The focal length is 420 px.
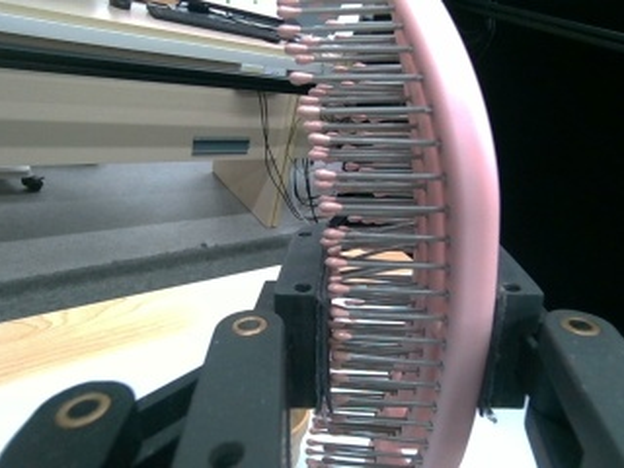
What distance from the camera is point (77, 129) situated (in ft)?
4.178

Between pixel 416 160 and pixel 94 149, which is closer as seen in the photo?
pixel 416 160

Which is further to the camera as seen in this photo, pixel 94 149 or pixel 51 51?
pixel 94 149

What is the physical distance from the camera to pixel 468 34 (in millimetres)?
1340

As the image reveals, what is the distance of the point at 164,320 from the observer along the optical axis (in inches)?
18.37

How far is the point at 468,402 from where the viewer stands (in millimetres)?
79

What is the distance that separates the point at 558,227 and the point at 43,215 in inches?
68.53

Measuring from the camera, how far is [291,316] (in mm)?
81

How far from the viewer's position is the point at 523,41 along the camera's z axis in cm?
120.5

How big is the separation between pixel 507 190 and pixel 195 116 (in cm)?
105.6

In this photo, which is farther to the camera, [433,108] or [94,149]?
[94,149]

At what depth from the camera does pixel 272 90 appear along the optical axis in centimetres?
115.7

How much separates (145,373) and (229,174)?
5.819 ft

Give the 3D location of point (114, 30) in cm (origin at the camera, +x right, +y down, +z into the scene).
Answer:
(-51.7, -53.5, 114.6)

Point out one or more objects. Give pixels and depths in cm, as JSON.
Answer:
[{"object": "pink hairbrush", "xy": [457, 254], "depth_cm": 7.3}]

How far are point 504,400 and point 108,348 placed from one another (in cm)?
41.4

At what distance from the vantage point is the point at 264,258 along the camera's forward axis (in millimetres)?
1672

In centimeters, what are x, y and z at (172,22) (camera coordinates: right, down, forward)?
(-44.6, -68.2, 139.3)
